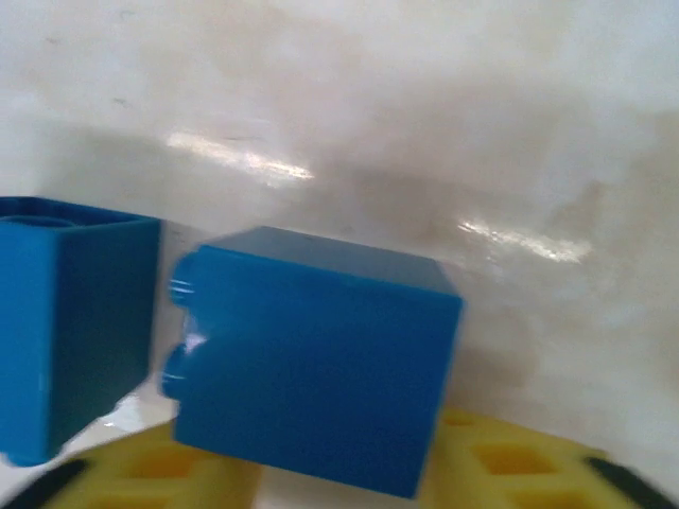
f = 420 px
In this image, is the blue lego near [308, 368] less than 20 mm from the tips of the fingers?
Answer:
No
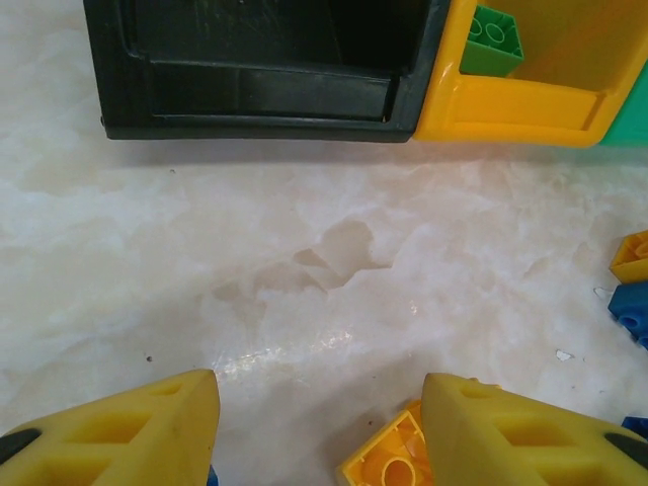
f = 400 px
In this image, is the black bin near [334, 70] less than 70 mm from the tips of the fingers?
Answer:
No
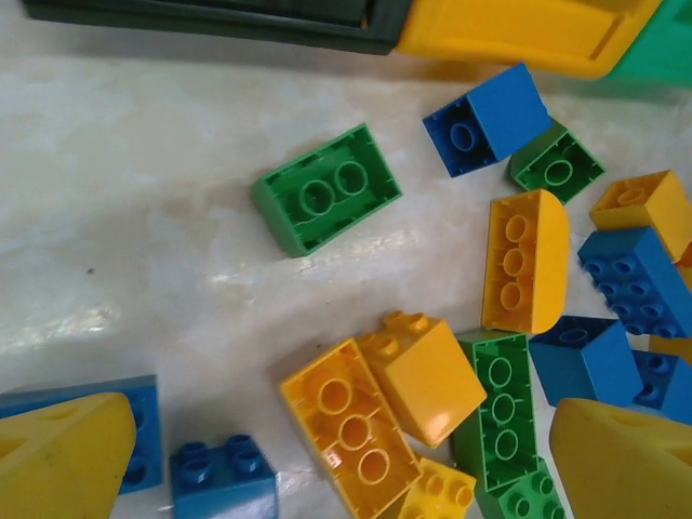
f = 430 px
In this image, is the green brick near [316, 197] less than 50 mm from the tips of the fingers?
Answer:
No
